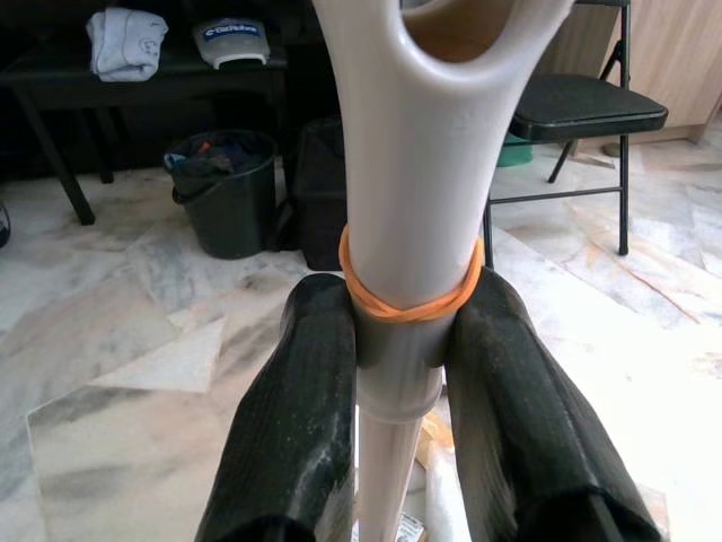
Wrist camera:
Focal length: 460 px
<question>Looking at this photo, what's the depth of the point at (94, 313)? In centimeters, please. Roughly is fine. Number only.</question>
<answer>112</answer>
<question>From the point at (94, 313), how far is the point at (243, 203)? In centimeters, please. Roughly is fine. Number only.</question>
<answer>45</answer>
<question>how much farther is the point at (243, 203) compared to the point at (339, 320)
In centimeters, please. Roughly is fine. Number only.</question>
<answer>109</answer>
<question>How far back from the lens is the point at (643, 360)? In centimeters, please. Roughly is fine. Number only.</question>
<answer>103</answer>
